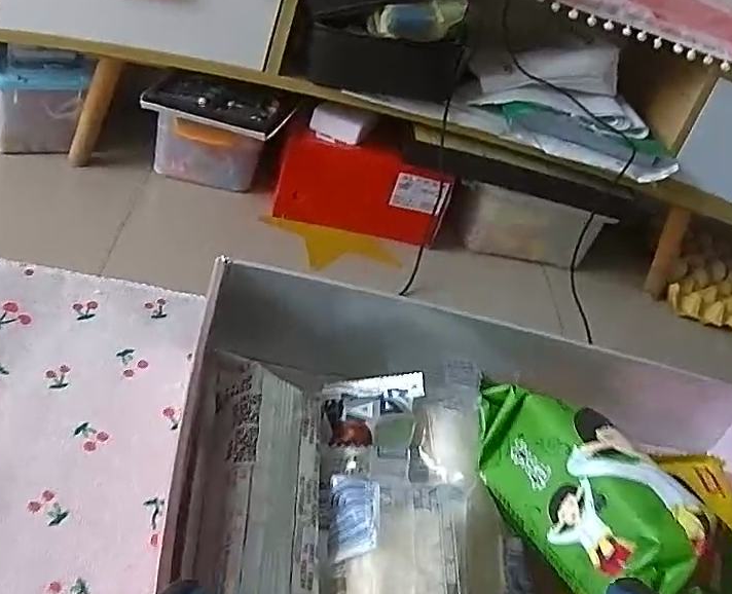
Along the camera's viewing axis, the surface at <316, 131> is 986 mm out.
Measured from the camera, the farther of the surface at <500, 53> and the surface at <572, 489> is the surface at <500, 53>.
The surface at <277, 164> is at a depth of 1069 mm.
The camera depth at the surface at <193, 520> is 200 mm.
The camera depth at the surface at <81, 166> is 1009 mm.
